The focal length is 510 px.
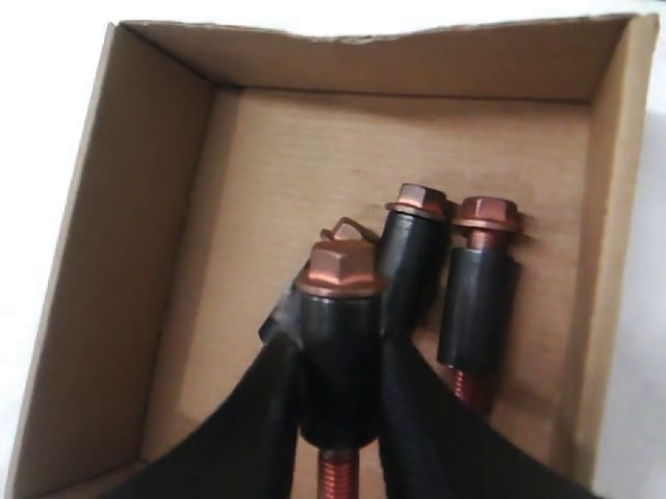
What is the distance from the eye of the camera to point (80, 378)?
16.0 cm

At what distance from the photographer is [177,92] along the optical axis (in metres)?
0.184

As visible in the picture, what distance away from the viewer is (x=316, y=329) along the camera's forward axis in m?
0.104

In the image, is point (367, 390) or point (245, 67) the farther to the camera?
point (245, 67)

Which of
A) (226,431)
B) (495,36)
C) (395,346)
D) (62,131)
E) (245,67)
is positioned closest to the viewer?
(226,431)

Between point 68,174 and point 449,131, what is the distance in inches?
6.71

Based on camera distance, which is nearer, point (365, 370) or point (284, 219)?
point (365, 370)

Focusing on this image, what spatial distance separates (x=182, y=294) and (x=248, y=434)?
5.03 inches

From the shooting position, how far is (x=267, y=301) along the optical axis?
184 millimetres

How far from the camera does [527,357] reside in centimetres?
14.8

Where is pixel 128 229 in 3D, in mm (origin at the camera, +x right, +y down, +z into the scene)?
(-70, 0, 166)

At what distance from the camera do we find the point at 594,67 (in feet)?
0.437

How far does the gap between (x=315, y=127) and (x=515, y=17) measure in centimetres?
7.7

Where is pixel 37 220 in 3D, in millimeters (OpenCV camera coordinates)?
(-139, -3, 233)

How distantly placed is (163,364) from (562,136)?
0.160m

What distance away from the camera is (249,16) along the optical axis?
204mm

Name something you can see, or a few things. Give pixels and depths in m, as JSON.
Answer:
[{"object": "open cardboard box", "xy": [136, 261], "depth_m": 0.171}]

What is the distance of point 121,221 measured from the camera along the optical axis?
163 millimetres
